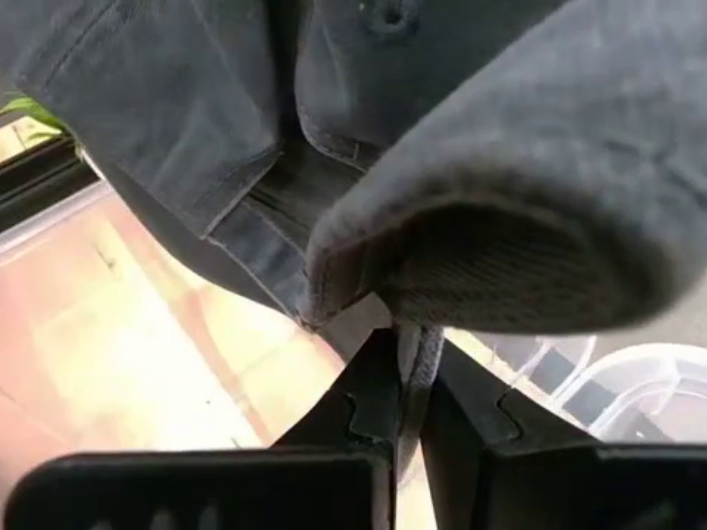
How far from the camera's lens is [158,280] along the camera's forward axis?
368mm

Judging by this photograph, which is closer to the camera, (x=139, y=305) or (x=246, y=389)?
(x=246, y=389)

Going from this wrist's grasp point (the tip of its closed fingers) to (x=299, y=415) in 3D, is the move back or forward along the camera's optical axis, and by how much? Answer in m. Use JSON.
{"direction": "forward", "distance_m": 0.175}

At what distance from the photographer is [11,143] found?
1.678 ft

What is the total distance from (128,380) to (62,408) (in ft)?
0.15

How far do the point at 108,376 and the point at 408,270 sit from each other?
304 millimetres

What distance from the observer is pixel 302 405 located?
0.29 m

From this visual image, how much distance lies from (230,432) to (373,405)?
24.2cm

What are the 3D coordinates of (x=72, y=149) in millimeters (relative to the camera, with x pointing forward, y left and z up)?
(462, 271, 112)

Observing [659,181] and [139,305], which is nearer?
[659,181]

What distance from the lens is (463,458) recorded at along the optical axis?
2.58 inches

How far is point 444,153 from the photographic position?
6.0 cm

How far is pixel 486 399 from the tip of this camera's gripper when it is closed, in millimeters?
40

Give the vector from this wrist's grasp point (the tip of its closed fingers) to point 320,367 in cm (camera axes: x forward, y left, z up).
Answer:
(19.3, 3.4, -4.6)

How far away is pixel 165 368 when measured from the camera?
31.8 centimetres

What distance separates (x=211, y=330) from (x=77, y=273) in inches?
5.51

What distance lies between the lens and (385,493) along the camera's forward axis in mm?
36

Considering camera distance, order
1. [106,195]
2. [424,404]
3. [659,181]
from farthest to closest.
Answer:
[106,195], [424,404], [659,181]

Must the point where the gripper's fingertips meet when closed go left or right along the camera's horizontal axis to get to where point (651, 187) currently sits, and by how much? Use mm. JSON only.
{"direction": "right", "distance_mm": 20}

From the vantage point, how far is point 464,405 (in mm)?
67

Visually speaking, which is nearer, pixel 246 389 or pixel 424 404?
pixel 424 404

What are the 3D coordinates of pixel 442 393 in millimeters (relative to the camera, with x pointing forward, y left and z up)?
(75, -14, -20)

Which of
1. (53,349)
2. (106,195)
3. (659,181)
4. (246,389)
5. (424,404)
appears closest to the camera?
(659,181)

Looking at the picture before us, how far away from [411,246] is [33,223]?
18.23 inches

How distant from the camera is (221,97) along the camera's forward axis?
10.6 centimetres

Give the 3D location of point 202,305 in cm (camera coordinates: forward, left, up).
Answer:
(34.6, 10.9, -2.9)
